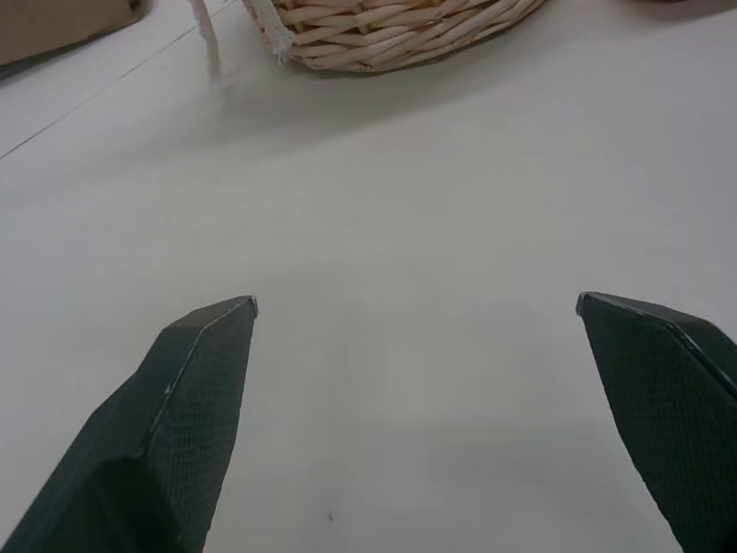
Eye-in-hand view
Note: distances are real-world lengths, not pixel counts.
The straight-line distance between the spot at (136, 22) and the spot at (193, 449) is 46.4 cm.
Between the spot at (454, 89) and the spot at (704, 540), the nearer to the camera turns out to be the spot at (704, 540).
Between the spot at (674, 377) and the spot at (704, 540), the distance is 2.2 cm.
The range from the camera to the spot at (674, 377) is 7.1 cm.
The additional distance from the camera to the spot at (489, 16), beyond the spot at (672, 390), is 14.0 cm.
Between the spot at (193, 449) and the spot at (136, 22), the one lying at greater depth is the spot at (136, 22).
